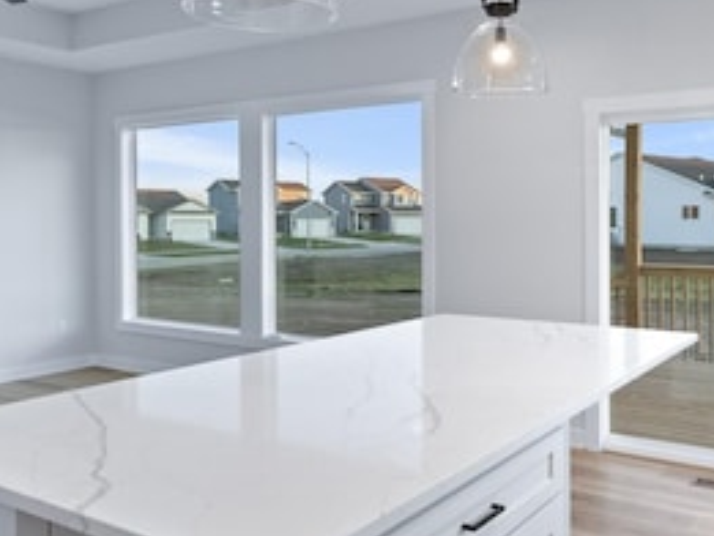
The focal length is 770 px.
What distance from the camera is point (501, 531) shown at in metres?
1.59

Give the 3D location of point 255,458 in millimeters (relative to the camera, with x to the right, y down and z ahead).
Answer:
(-183, 347, 1455)

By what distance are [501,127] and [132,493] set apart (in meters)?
3.71

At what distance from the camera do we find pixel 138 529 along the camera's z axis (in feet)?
3.66

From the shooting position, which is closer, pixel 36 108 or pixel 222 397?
pixel 222 397

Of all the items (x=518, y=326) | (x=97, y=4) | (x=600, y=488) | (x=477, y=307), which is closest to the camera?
(x=518, y=326)

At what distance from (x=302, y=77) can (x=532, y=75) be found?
3.07 meters

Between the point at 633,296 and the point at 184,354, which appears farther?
the point at 184,354

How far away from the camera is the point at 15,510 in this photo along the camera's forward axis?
138cm

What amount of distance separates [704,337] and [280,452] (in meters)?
3.42

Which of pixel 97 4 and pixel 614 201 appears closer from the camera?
pixel 614 201

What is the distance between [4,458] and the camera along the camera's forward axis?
4.77ft

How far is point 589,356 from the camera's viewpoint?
2.40 meters

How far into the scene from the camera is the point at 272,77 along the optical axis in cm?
562

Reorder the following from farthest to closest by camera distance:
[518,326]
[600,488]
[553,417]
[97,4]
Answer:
[97,4] > [600,488] > [518,326] > [553,417]

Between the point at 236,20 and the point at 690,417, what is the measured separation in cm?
345

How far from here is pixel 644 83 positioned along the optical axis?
406cm

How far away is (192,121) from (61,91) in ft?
4.15

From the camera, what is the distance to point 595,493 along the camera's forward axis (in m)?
3.72

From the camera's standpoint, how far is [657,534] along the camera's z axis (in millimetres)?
3242

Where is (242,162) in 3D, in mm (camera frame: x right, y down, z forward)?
(-858, -815, 5849)

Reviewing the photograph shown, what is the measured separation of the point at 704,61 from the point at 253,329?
3650 millimetres

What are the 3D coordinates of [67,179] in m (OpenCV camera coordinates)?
(-2.48, -0.79, 6.72)
